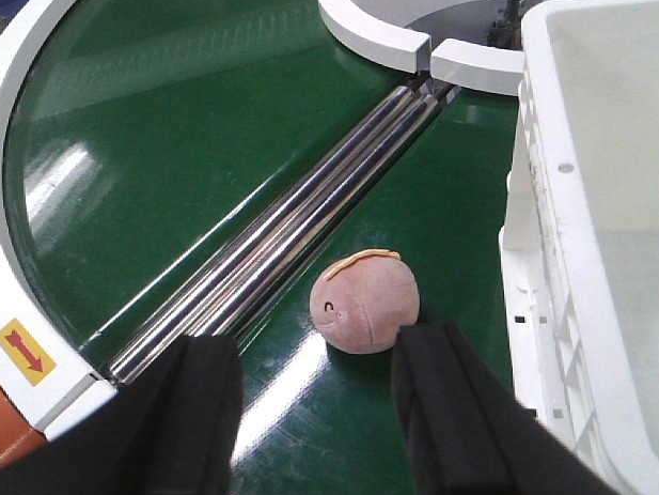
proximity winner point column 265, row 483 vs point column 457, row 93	Point column 265, row 483
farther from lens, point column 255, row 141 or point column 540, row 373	Point column 255, row 141
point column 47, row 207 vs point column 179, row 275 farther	Point column 47, row 207
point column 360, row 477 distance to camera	39.8 cm
